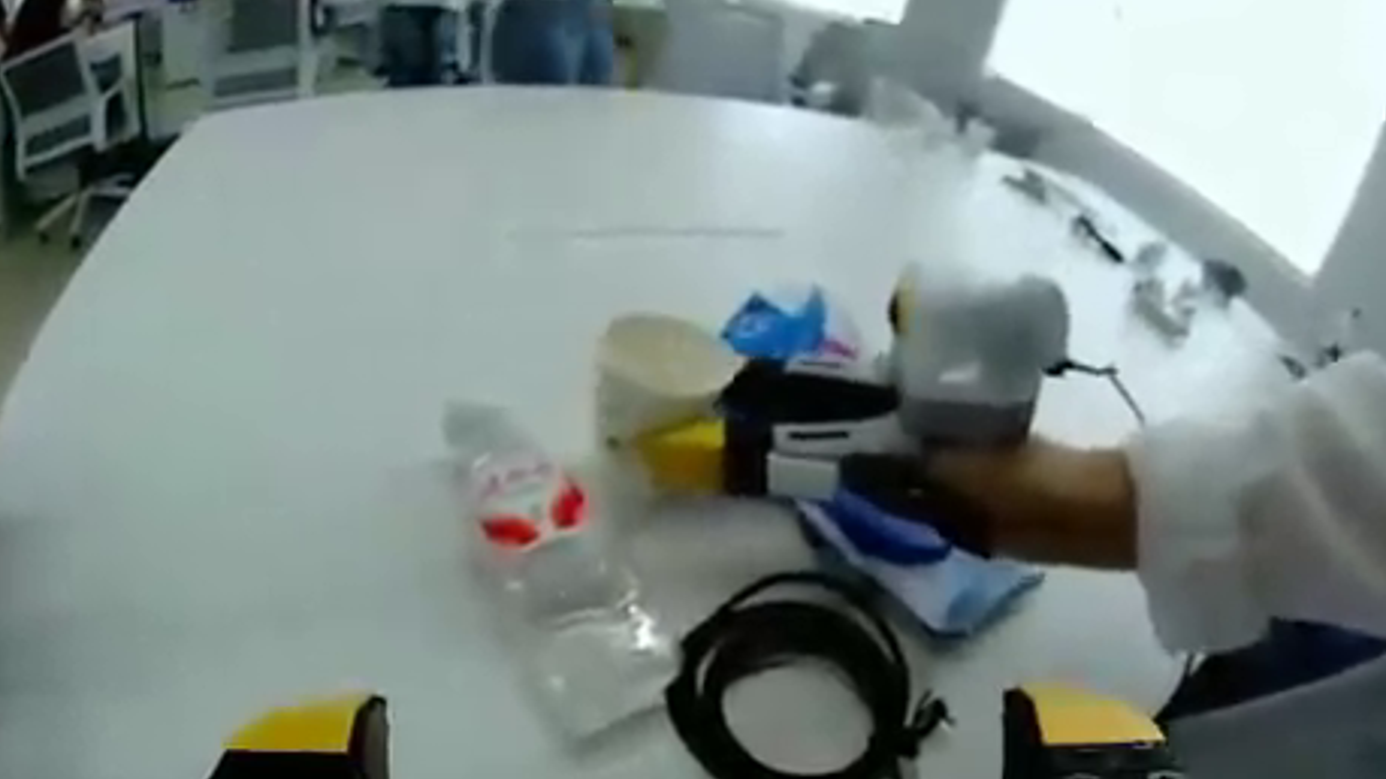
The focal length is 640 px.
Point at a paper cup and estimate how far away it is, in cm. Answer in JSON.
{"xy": [662, 366], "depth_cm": 31.0}
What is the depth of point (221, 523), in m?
0.274
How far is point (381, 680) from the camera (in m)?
0.241
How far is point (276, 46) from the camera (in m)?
1.735
